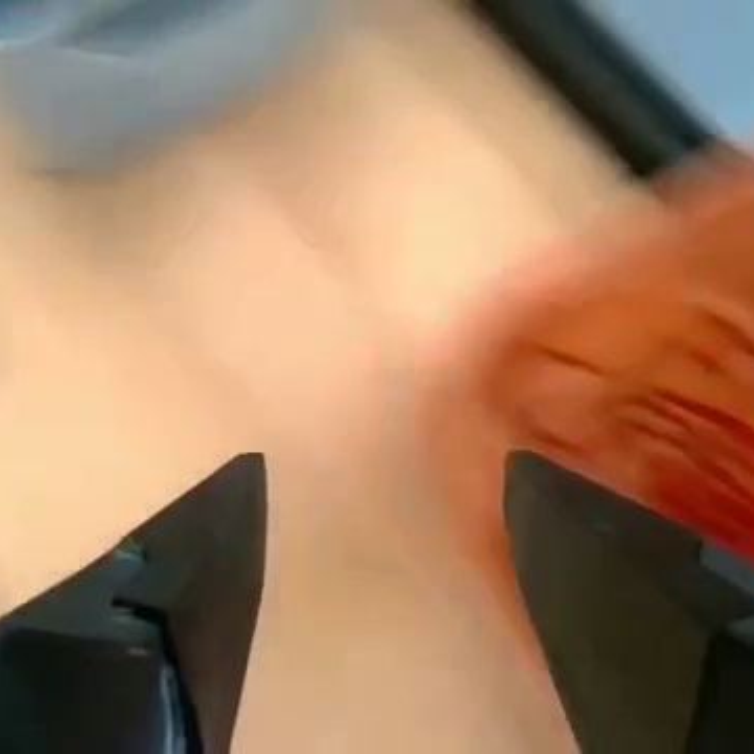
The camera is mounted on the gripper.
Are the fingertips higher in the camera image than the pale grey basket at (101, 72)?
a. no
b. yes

a

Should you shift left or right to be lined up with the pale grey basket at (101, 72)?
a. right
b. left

b

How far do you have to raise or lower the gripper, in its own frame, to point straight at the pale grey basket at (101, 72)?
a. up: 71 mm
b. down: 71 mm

a

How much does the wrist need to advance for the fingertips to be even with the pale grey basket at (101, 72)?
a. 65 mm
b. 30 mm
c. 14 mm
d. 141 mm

d

